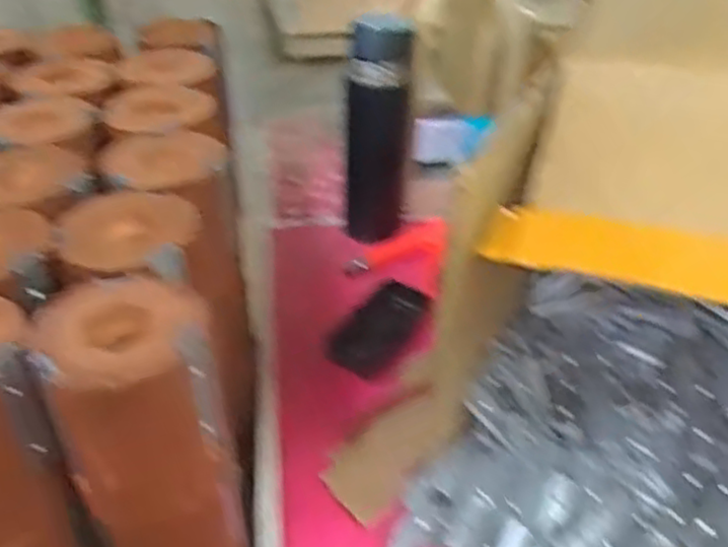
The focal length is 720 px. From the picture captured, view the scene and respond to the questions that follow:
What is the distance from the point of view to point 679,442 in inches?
21.77

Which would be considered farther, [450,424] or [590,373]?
[590,373]

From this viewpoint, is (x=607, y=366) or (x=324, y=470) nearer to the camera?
(x=324, y=470)

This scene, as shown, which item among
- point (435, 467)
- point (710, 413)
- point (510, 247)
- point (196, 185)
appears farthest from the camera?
point (710, 413)

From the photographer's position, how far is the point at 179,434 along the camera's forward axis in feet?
1.106

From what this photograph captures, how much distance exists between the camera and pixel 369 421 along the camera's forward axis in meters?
0.587

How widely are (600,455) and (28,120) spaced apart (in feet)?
1.585

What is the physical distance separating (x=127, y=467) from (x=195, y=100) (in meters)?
0.293

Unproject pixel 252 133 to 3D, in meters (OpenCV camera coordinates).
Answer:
(-0.153, -0.193, 1.000)

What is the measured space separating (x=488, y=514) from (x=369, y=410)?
0.468 ft

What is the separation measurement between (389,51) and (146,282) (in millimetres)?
413

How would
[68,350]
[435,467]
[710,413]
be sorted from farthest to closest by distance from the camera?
1. [710,413]
2. [435,467]
3. [68,350]

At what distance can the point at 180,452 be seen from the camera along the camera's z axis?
0.343 meters

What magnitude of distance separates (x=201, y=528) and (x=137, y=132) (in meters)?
0.275

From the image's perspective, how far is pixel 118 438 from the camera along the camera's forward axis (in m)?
0.327

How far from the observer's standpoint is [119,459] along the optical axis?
1.097ft

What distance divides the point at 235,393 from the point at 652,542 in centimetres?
29.9

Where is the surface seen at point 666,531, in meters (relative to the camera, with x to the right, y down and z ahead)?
(0.210, 0.179, 0.502)

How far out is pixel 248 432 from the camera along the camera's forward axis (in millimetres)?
529

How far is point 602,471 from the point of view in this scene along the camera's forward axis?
0.520m

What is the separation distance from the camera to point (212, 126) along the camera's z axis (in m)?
0.515

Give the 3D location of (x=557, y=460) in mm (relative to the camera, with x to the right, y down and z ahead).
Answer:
(139, 134, 519)

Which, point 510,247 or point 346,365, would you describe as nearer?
point 510,247
